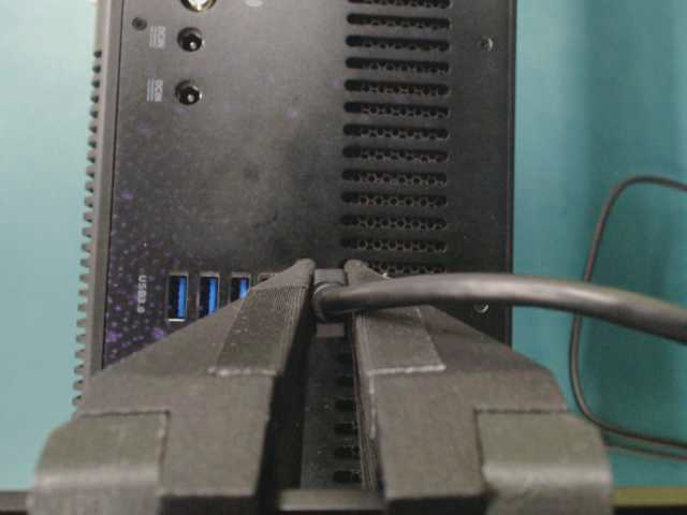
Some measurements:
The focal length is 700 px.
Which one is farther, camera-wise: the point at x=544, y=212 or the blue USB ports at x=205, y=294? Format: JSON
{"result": "point at x=544, y=212"}
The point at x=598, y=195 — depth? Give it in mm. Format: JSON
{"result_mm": 378}
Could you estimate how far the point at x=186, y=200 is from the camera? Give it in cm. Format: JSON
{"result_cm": 18.9}
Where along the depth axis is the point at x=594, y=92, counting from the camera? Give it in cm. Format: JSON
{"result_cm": 38.1}
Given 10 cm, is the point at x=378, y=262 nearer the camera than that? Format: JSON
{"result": false}
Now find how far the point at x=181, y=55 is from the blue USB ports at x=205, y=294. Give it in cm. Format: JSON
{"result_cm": 6.6}
